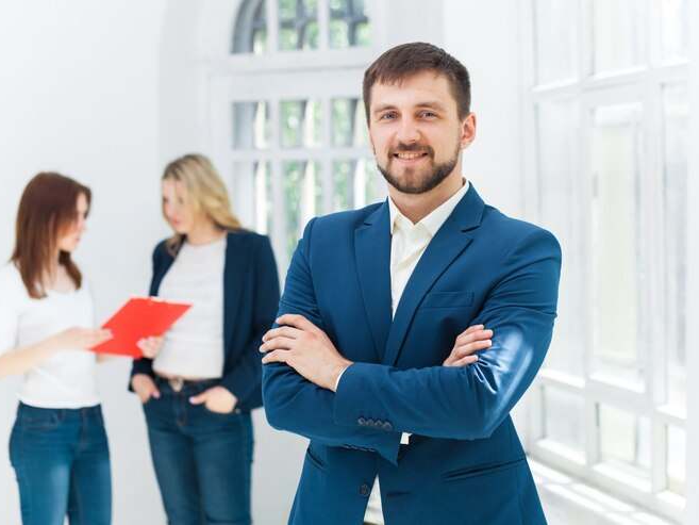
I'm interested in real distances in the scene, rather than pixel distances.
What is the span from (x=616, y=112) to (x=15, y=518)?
2.98m

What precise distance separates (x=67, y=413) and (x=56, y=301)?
0.37 m

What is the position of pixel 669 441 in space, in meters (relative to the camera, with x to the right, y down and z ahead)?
(0.95, 0.53, 2.75)

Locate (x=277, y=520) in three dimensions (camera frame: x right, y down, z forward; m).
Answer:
(-0.34, 1.21, 4.34)

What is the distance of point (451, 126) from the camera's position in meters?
1.86

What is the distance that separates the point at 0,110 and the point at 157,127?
2.28 feet

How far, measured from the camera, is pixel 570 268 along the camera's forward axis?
3.24 m

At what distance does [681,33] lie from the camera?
2635 mm

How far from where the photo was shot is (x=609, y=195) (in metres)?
2.99

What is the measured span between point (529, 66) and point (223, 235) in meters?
1.28

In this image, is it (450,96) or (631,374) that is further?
(631,374)

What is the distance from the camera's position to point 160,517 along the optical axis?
172 inches

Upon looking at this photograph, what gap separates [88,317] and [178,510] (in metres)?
0.77

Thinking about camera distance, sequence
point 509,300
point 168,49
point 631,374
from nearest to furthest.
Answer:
1. point 509,300
2. point 631,374
3. point 168,49

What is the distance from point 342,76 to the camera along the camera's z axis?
4180mm

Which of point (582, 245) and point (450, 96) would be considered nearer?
point (450, 96)

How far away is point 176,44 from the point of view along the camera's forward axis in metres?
4.30

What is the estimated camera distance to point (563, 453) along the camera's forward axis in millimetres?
3284

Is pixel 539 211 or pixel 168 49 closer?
pixel 539 211

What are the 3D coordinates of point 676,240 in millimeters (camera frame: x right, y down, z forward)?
(949, -65, 2684)

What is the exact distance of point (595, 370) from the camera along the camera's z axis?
3.10 meters

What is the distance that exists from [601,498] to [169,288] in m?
1.66

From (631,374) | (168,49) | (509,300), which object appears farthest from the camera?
(168,49)
